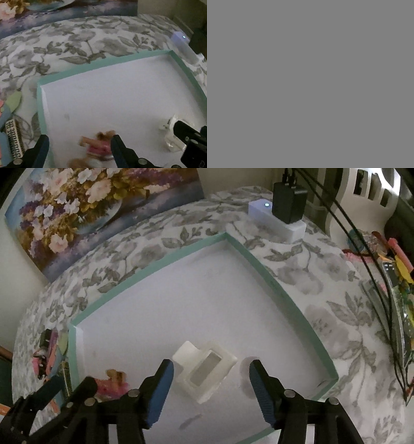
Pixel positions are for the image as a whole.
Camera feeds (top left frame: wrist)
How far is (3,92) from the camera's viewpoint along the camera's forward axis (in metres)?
0.200

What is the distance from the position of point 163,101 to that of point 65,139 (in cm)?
17.5

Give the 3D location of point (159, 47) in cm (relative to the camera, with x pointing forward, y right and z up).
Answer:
(30.4, 15.1, 10.1)

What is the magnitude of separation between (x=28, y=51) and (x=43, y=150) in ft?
0.882

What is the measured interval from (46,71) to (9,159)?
0.573 feet

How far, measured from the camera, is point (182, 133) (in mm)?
117

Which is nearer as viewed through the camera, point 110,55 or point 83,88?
point 83,88

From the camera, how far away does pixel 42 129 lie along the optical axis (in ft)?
0.462

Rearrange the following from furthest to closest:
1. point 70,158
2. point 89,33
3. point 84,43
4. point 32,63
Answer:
1. point 89,33
2. point 84,43
3. point 32,63
4. point 70,158

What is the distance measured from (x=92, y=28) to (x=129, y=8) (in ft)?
0.568

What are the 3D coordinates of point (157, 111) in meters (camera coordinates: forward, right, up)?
(0.195, 0.093, -0.042)

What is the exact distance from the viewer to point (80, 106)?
0.191 meters

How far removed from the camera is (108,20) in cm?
36.3

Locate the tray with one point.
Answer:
(188, 74)

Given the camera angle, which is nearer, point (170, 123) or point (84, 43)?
point (170, 123)

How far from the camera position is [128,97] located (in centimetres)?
20.5

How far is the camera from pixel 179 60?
244 mm

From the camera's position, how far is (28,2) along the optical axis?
0.282 meters
